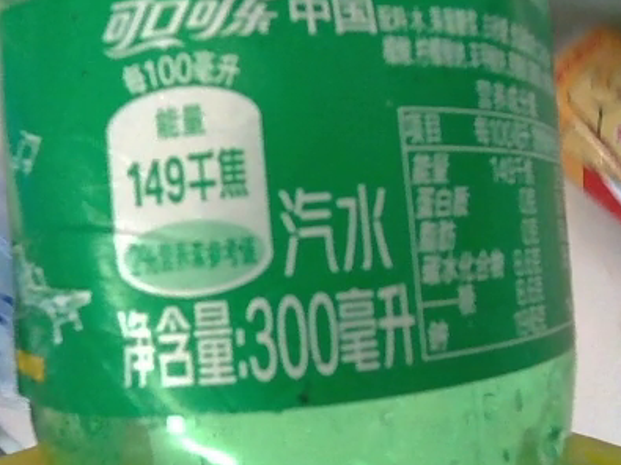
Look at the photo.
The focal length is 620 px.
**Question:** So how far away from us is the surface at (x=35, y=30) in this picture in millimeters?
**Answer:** approximately 63mm

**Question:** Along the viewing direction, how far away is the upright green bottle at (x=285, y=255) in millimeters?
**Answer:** approximately 59mm

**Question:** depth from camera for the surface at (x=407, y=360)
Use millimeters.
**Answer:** approximately 62mm

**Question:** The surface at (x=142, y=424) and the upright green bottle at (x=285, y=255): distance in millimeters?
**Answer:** approximately 21mm

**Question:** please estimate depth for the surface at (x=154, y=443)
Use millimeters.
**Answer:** approximately 59mm

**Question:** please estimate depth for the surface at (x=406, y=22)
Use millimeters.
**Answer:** approximately 64mm

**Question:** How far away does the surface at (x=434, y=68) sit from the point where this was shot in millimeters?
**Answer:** approximately 65mm

